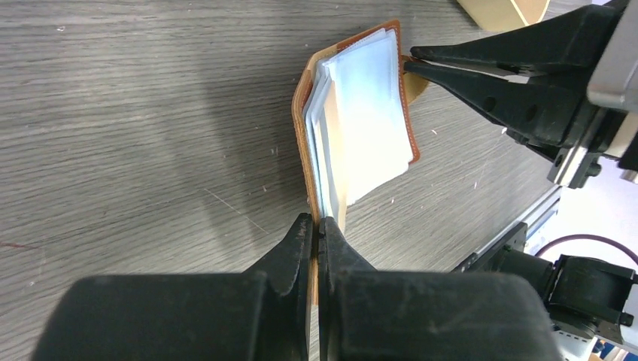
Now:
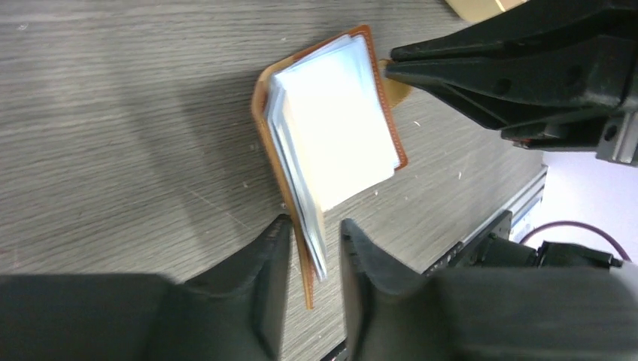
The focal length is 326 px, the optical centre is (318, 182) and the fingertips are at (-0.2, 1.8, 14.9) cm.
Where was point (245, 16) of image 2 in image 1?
[270, 22]
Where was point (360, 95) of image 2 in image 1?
[386, 92]
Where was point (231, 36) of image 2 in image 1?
[256, 41]
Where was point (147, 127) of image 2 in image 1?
[173, 129]
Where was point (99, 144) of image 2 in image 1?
[126, 144]
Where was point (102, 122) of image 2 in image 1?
[130, 123]
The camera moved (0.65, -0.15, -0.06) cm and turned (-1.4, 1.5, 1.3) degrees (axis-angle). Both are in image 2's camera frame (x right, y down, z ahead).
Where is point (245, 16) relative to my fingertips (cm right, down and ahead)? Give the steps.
In image 1: (270, 22)
Lens distortion: small
Corrected for the turn = (270, 22) rotated by (1.4, -1.5, -1.3) degrees = (257, 13)
Parallax in x = 257 - 245 = 12 px
Pixels from centre = 257 - 318 = -61 px
Depth = (focal length · move right - pixels from centre · move ahead) / parallax = (326 · 0.65 - (-61) · (-0.06)) / 12 = (211.9 - 3.66) / 12 = 208.24 / 12 = 17.4 cm
Right of the camera = (x - centre x) · depth / focal length = (245 - 318) · 17.4 / 326 = -3.9 cm
Down from the camera = (y - centre y) · depth / focal length = (16 - 182) · 17.4 / 326 = -8.9 cm
From the fingertips = (right, down, depth) - fingertips = (-3.9, -8.9, 17.4) - (-0.2, 1.8, 14.9) = (-3.7, -10.7, 2.5) cm
Between the fingers? no
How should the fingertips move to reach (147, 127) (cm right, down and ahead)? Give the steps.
In image 1: (173, 129)
Lens distortion: small
Corrected for the turn = (173, 129) rotated by (1.4, -1.5, -1.3) degrees = (161, 124)
Parallax in x = 161 - 147 = 14 px
Pixels from centre = 161 - 318 = -157 px
Depth = (focal length · move right - pixels from centre · move ahead) / parallax = (326 · 0.65 - (-157) · (-0.06)) / 14 = (211.9 - 9.42) / 14 = 202.48 / 14 = 14.5 cm
Right of the camera = (x - centre x) · depth / focal length = (147 - 318) · 14.5 / 326 = -7.6 cm
Down from the camera = (y - centre y) · depth / focal length = (127 - 182) · 14.5 / 326 = -2.4 cm
From the fingertips = (right, down, depth) - fingertips = (-7.6, -2.4, 14.5) - (-0.2, 1.8, 14.9) = (-7.4, -4.2, -0.4) cm
Between the fingers? no
